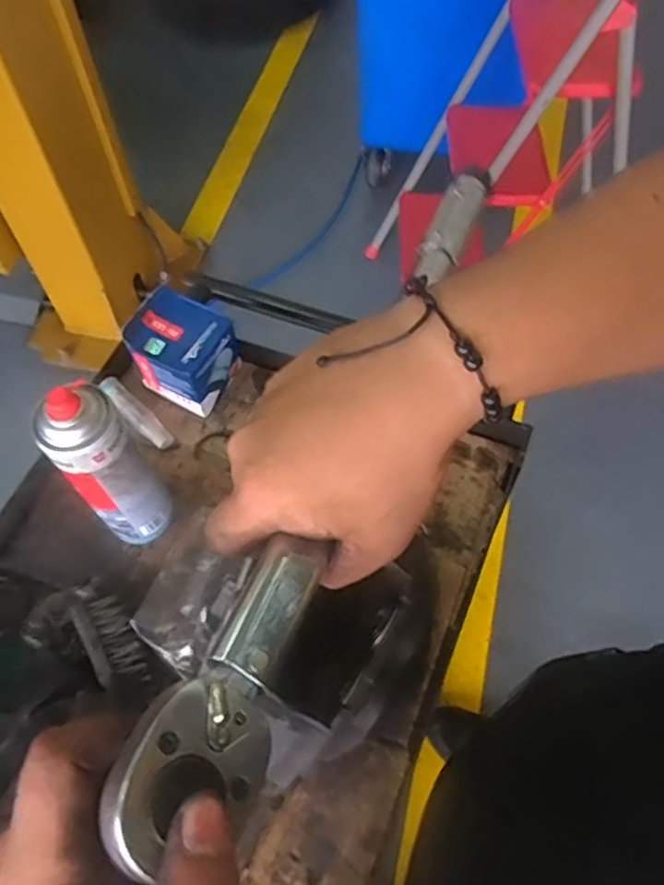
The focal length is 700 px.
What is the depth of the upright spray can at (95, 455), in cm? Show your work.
Endpoints: (48, 392), (166, 530)
Real size ≈ 15.8 cm
Size in pixels = √((166 − 48)² + (530 − 392)²) = 182 px
Depth = focal length × real size / size in pixels = 700 × 15.8 / 182 = 60.8 cm
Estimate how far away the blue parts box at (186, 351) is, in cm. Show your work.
Endpoints: (125, 324), (228, 380)
Real size ≈ 12.6 cm
Size in pixels = √((228 − 125)² + (380 − 324)²) = 117 px
Depth = focal length × real size / size in pixels = 700 × 12.6 / 117 = 75.4 cm
